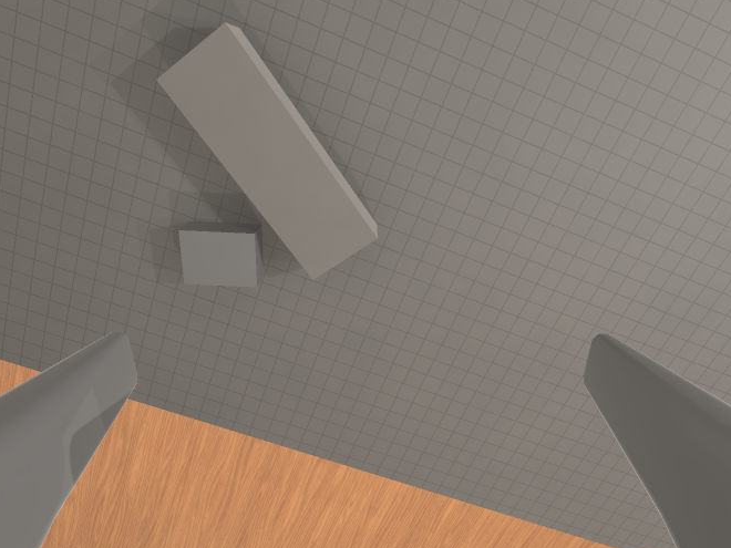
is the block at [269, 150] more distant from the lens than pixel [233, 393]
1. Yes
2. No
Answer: 2.
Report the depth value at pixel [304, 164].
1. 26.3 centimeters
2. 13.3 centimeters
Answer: 1.
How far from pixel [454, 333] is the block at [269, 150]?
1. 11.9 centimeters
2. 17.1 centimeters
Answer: 2.
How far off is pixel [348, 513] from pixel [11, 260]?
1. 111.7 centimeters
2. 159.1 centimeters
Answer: 2.
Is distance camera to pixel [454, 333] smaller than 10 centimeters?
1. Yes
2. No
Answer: 2.
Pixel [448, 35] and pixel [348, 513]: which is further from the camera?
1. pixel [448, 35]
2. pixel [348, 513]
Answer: 2.
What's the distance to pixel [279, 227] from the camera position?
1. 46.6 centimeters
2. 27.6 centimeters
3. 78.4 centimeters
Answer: 2.
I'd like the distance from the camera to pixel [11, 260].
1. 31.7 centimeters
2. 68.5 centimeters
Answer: 1.
